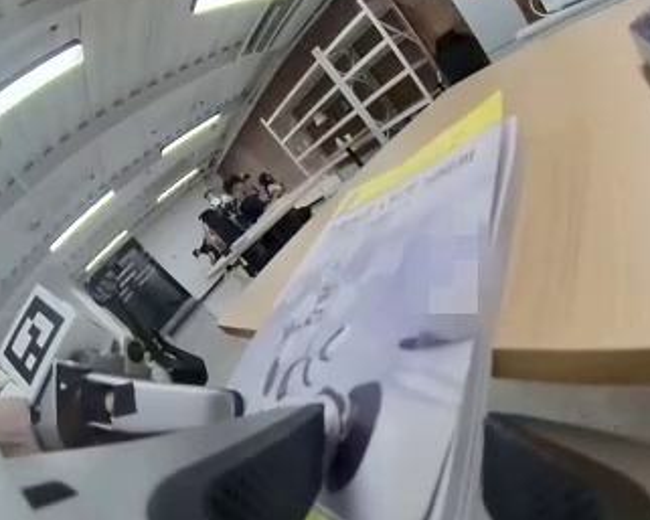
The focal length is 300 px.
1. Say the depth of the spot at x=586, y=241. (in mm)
approximately 91 millimetres
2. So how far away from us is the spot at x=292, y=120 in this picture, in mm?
approximately 5436 millimetres
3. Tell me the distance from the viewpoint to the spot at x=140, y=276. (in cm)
approximately 657.5 centimetres
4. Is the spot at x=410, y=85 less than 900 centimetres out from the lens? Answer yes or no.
yes
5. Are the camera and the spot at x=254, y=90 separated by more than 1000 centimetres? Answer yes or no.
no
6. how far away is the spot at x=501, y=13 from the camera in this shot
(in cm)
approximately 207.8 centimetres
